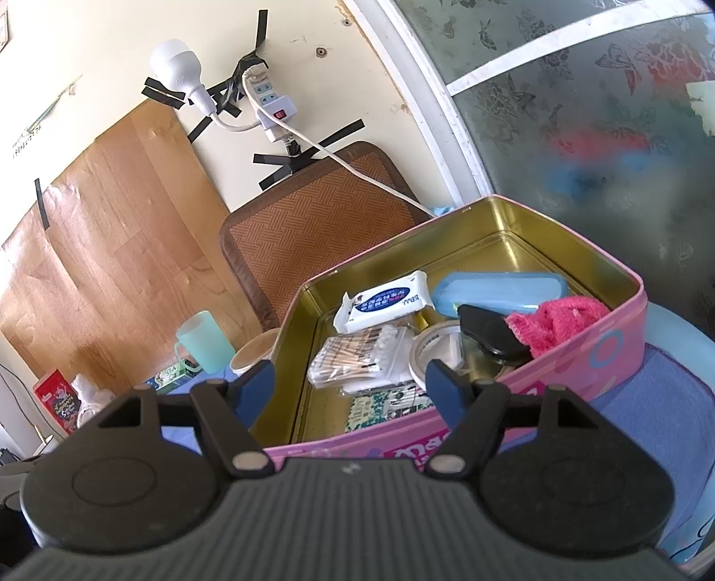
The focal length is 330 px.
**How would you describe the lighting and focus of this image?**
The scene is brightly and evenly lit, and most of the objects are in clear focus.

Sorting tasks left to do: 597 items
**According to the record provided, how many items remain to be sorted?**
597 items

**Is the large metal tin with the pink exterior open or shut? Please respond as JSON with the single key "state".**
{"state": "open"}

**More than 4 cm between the camera and the point at (x=497, y=426)?**
yes

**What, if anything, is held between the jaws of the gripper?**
Nothing

**camera to the blue case at (x=500, y=291) distance pls
Measure in cm.**
roughly 28.5 cm

**From where this photo was taken, how far away is the point at (x=391, y=52), in cm?**
roughly 52.5 cm

